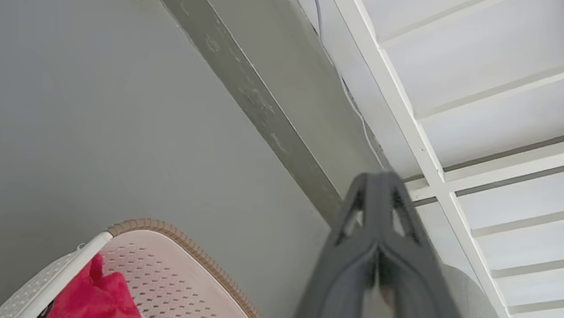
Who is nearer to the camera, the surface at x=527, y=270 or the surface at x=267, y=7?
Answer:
The surface at x=267, y=7 is closer.
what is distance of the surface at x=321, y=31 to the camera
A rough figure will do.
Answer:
The depth is 974 mm.
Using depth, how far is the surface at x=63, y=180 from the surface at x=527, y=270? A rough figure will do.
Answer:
About 1100 mm.
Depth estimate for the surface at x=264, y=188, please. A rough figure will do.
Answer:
It's roughly 785 mm from the lens.
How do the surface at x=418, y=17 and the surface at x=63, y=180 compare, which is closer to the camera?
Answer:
Pretty sure it's the surface at x=63, y=180.
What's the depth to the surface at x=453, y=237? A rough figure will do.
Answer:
1211 mm.
